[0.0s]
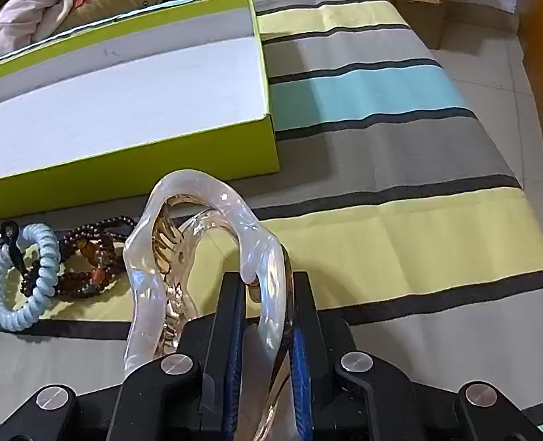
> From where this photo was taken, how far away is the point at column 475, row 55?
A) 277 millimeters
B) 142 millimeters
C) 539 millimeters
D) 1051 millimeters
D) 1051 millimeters
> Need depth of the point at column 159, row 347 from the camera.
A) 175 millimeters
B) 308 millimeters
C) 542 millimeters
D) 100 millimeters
D) 100 millimeters
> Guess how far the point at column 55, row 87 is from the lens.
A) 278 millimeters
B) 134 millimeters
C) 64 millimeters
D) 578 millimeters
A) 278 millimeters
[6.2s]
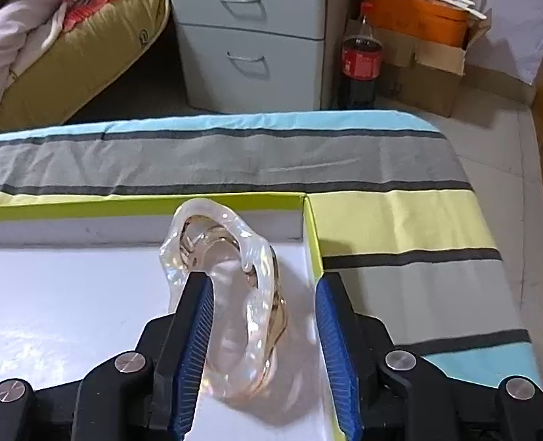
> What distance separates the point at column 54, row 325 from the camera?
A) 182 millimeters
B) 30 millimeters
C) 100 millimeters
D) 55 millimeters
A) 182 millimeters
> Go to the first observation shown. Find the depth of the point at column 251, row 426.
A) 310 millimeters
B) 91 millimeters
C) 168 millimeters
B) 91 millimeters
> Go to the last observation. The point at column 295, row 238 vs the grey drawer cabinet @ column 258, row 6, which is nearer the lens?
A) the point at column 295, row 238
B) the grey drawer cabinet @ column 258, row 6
A) the point at column 295, row 238
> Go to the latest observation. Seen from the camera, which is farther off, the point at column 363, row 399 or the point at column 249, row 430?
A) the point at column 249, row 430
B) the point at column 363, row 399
A) the point at column 249, row 430
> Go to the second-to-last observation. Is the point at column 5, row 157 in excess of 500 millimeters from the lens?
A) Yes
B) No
B) No
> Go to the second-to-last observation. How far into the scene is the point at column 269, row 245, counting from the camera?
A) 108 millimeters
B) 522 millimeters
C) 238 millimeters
A) 108 millimeters
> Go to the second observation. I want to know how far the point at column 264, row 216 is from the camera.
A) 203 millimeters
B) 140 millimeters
A) 203 millimeters
